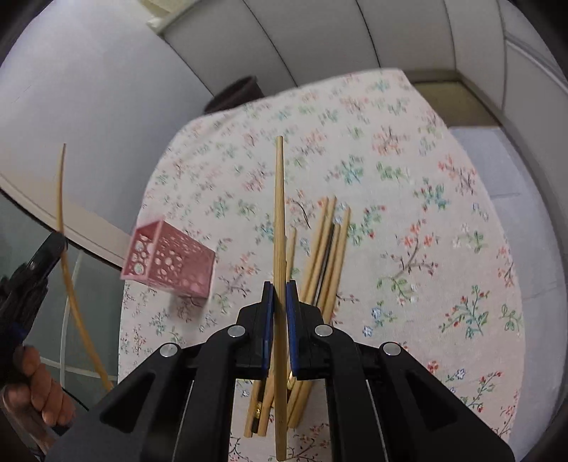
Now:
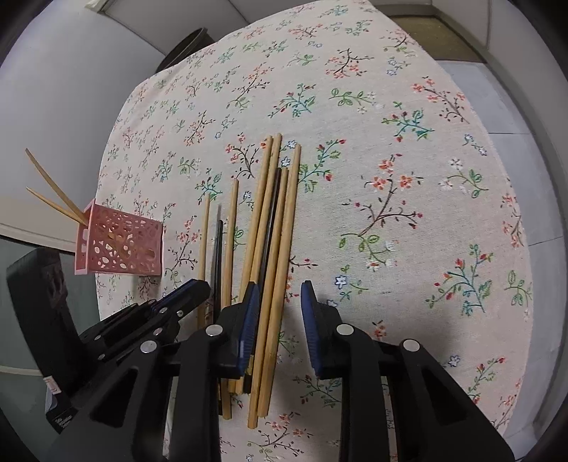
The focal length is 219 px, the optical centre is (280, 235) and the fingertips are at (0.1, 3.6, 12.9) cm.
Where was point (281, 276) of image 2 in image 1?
[328, 307]
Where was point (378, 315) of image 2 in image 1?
[402, 338]
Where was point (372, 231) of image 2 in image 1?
[402, 276]
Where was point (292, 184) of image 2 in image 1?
[342, 237]
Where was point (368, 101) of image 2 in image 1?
[404, 176]
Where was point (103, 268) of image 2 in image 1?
[160, 279]
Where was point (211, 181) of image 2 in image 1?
[270, 226]
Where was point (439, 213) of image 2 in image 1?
[450, 264]
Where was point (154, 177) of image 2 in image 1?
[209, 211]
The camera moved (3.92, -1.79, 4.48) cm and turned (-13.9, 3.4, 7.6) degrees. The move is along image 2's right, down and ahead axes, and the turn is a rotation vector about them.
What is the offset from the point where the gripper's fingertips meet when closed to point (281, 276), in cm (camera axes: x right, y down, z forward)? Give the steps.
Same point in image 1: (328, 307)
Lens distortion: too large to triangulate
Estimated depth ≈ 16.0 cm
Right of the camera = (x − centre x) × depth / focal length = (281 − 280) × 16.0 / 219 = 0.1 cm
Down from the camera = (y − centre y) × depth / focal length = (276 − 235) × 16.0 / 219 = 3.0 cm
Offset = (right, down, depth) − fingertips = (0.1, 3.0, 16.0) − (0.1, 3.6, 12.9) = (0.0, -0.6, 3.1) cm
Is that point where the fingertips would close? no
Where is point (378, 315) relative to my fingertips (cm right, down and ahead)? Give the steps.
Same point in image 1: (402, 338)
Lens distortion: too large to triangulate
Estimated depth ≈ 12.7 cm
Right of the camera ≈ 6.4 cm
Down from the camera ≈ 5.2 cm
Offset = (right, down, depth) − fingertips = (6.4, 5.2, 12.7) − (0.1, 3.6, 12.9) = (6.3, 1.6, -0.2) cm
Is that point where the fingertips would close? no
